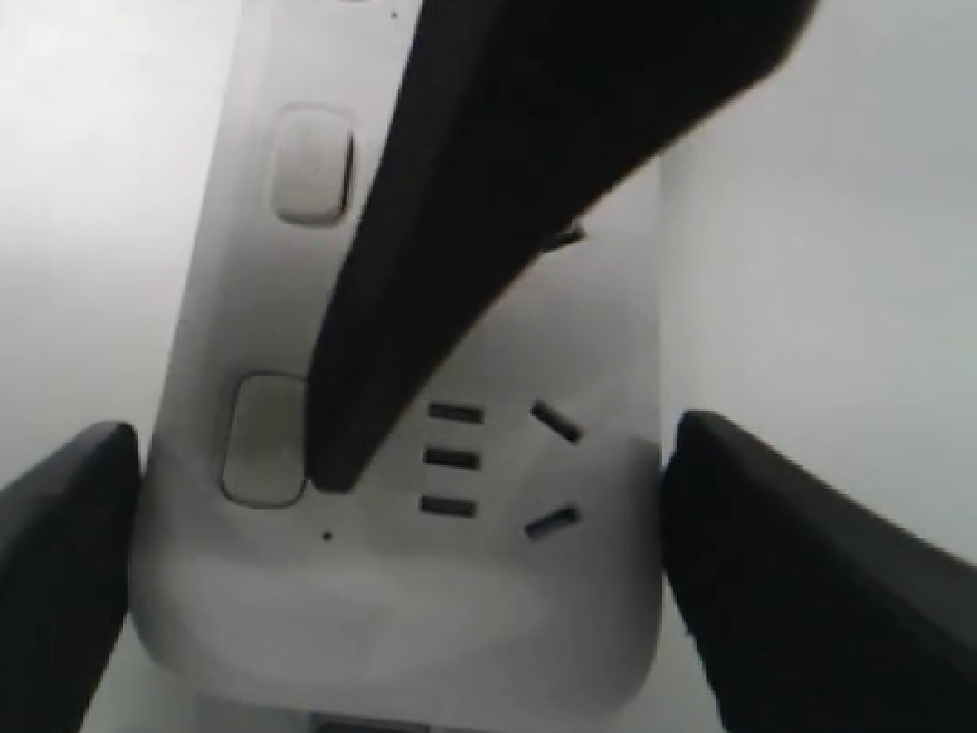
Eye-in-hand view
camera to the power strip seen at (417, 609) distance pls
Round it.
4 in
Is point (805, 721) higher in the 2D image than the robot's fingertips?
no
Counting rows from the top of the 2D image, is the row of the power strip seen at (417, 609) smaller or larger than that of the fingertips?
larger
